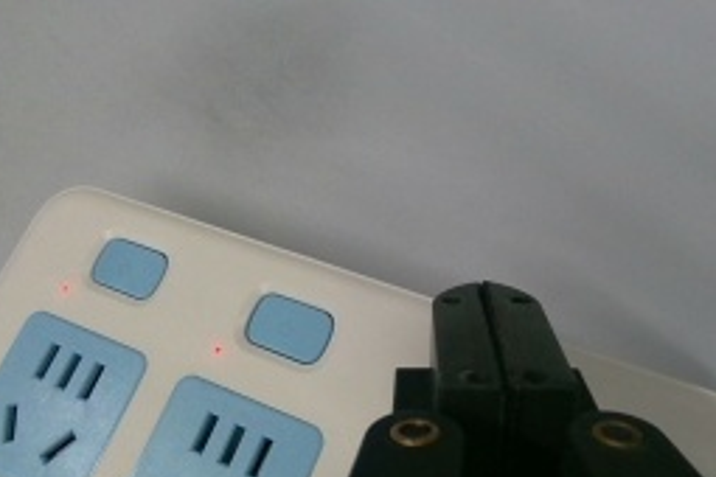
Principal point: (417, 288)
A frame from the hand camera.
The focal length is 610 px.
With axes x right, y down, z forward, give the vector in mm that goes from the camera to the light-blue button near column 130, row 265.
(-63, -5, 135)
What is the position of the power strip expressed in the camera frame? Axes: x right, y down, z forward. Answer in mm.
(-52, 21, 123)
